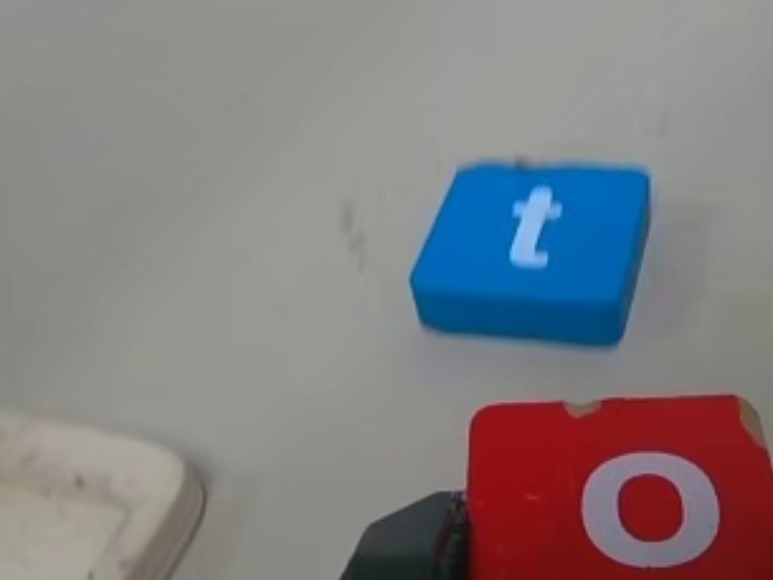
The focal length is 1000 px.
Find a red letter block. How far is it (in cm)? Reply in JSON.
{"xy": [629, 571], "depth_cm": 9.0}
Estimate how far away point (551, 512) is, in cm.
9.4
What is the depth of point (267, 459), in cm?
13.3
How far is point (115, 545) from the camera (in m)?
0.123
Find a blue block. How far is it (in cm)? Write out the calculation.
Position in the image: (533, 249)
Endpoints: (423, 247), (641, 257)
Size in the image = √((641 - 423)² + (257 - 247)²) = 218 px
Real size ≈ 3.1 cm
Distance from the camera = focal length × real size / size in the image = 1000 × 3.1 / 218 = 14.2 cm
